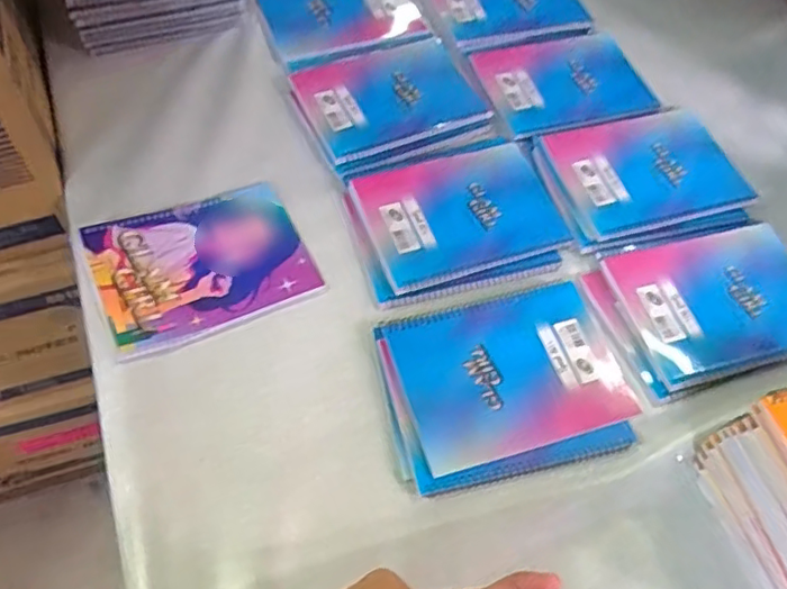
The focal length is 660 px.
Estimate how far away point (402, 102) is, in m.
0.776
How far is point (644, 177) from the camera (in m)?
0.726
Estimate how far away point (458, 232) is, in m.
0.690
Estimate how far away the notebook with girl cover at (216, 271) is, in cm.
64.5
